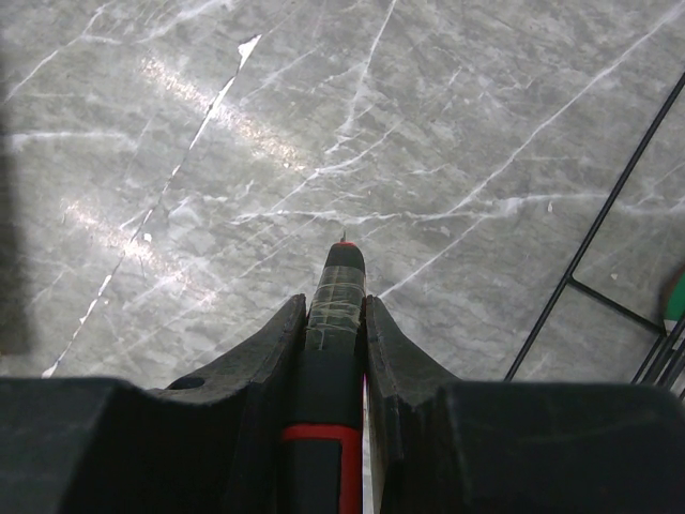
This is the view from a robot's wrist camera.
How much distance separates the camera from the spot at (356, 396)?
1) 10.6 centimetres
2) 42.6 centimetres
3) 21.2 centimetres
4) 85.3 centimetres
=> 1
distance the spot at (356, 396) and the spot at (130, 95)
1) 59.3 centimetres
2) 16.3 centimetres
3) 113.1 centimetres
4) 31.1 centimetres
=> 4
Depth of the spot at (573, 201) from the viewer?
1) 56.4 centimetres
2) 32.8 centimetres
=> 2
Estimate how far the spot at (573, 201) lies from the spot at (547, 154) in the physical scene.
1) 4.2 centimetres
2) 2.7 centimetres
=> 1
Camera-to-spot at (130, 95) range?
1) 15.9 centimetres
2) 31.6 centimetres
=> 2
